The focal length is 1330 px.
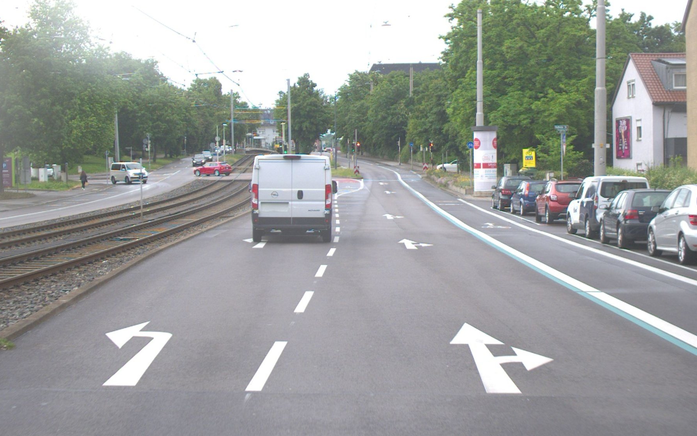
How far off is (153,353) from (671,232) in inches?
728

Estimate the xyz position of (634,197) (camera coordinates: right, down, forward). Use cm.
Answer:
(680, -48, 3175)

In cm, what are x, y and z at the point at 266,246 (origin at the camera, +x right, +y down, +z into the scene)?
(-193, 67, 3140)

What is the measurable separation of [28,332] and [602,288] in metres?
9.83

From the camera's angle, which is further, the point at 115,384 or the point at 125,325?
the point at 125,325

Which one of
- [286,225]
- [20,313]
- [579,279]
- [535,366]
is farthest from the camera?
[286,225]

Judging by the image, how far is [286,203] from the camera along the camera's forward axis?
32.6 meters

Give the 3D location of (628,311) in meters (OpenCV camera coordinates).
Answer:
(3.46, 1.15, 16.51)

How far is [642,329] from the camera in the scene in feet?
48.0

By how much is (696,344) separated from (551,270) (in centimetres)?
1064

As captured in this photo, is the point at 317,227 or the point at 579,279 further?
the point at 317,227

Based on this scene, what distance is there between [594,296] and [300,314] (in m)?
4.83

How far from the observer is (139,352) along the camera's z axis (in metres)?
12.0

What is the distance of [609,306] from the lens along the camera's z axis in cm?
1699

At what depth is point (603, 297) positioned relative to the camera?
60.6 feet

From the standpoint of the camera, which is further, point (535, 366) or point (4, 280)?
point (4, 280)

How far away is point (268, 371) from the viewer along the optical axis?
35.8 feet

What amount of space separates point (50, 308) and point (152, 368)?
187 inches

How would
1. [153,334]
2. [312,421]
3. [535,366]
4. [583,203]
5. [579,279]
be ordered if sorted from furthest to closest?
[583,203] → [579,279] → [153,334] → [535,366] → [312,421]

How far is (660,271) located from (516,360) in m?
12.7

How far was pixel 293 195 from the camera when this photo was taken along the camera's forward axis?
1287 inches

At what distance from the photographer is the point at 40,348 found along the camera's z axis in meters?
12.6

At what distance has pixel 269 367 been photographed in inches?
443
